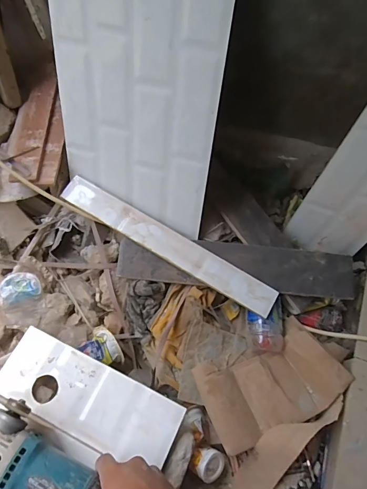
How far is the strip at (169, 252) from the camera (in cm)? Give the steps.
Edge pixels: (67, 185), (273, 306)
Real size ~ 39.9 cm
Size in pixels = sqrt((273 - 67)**2 + (306 - 185)**2) = 239 px
Focal length ~ 340 px
Distance = focal length * real size / size in pixels = 340 * 39.9 / 239 = 56.8 cm
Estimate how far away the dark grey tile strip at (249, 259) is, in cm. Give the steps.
Edge pixels: (120, 254), (354, 278)
Real size ~ 39.5 cm
Size in pixels = sqrt((354 - 120)**2 + (278 - 254)**2) = 235 px
Distance = focal length * real size / size in pixels = 340 * 39.5 / 235 = 57.1 cm
